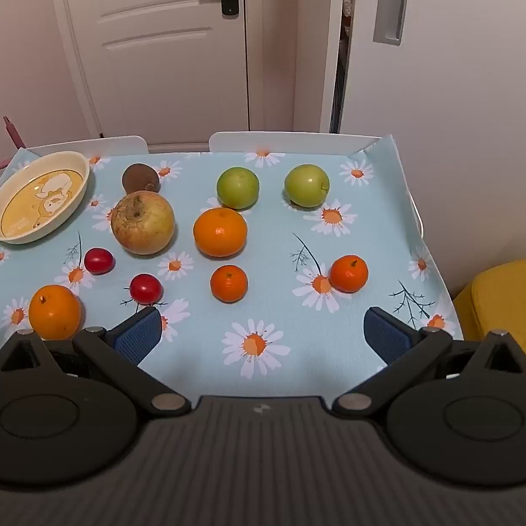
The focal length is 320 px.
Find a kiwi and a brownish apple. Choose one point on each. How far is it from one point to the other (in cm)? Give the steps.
Kiwi: at (139, 175), depth ≈ 40.8 cm
Brownish apple: at (143, 221), depth ≈ 31.8 cm
Offset across the image ≈ 8.1 cm
Depth offset = 40.8 − 31.8 = 9.0 cm
Straight-line distance = √(offset across the image² + depth offset²) = √(8.1² + 9.0²) = 12.1 cm
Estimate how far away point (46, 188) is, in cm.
44.1
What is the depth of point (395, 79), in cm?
43.9
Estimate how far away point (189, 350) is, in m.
0.28
